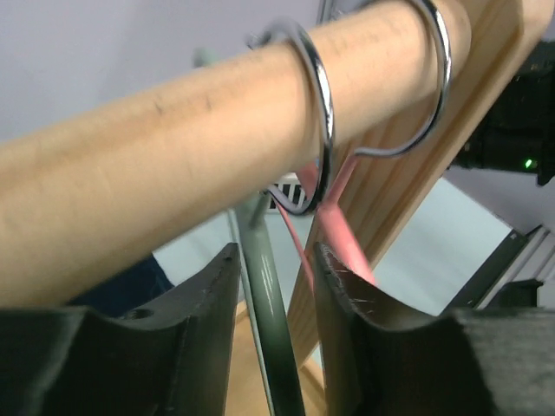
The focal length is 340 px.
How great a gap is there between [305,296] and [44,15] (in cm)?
56.1

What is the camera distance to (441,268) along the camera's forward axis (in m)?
0.70

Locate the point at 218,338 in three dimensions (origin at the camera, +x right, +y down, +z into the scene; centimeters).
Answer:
(-1.7, 3.5, 9.3)

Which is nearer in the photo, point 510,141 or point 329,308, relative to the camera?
point 329,308

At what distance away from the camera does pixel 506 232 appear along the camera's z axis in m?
0.77

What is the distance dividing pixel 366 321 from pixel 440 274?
70.6cm

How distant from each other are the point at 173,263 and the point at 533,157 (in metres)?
0.58

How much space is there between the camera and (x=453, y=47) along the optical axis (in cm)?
9.9

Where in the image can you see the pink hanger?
(343,247)

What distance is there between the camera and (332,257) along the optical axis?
0.12 m

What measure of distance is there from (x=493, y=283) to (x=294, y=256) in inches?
16.39

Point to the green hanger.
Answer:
[273,347]

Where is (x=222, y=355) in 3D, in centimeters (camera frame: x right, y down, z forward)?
(-1.8, 4.4, 10.2)

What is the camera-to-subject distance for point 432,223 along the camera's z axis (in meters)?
0.76

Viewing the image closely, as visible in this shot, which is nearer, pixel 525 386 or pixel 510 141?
pixel 525 386

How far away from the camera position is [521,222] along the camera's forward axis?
792mm

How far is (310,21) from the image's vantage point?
0.90m

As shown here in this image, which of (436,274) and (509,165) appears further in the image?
(436,274)

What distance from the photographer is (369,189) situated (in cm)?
16.1
